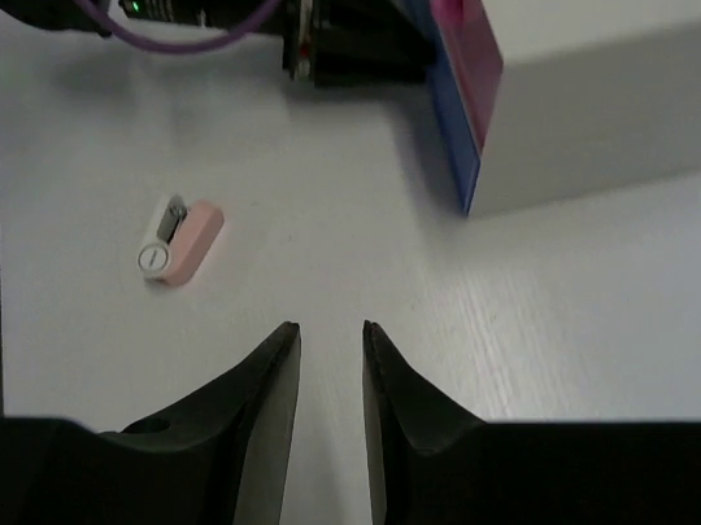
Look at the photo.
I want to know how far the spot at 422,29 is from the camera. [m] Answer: 0.370m
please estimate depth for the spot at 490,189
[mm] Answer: 313mm
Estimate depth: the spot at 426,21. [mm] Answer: 352mm
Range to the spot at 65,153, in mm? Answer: 414mm
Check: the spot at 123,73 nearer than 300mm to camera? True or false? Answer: False
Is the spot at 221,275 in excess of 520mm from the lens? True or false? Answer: False
